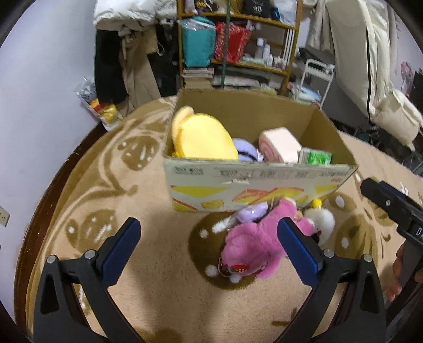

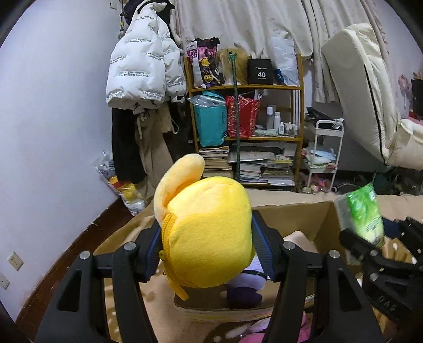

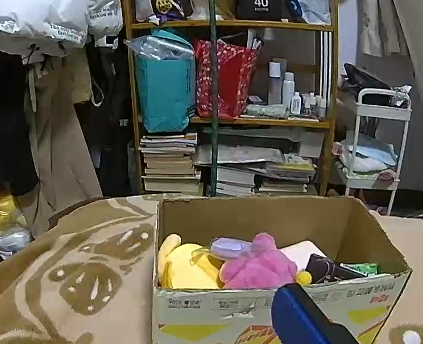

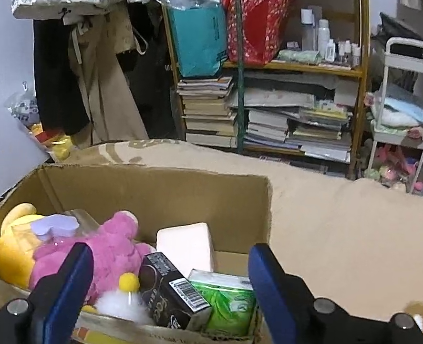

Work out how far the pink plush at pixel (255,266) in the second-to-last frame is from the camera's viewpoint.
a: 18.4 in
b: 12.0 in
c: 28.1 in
b
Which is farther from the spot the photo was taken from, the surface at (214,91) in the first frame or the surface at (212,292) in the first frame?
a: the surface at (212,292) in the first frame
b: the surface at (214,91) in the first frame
b
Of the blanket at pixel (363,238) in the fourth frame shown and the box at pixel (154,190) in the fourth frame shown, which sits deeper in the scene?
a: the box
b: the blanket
b
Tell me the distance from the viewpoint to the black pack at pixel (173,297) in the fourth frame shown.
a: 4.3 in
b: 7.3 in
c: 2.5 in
b
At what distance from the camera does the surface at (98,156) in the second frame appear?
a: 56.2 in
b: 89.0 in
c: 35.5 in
c
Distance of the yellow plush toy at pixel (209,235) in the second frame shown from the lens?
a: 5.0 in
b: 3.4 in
b
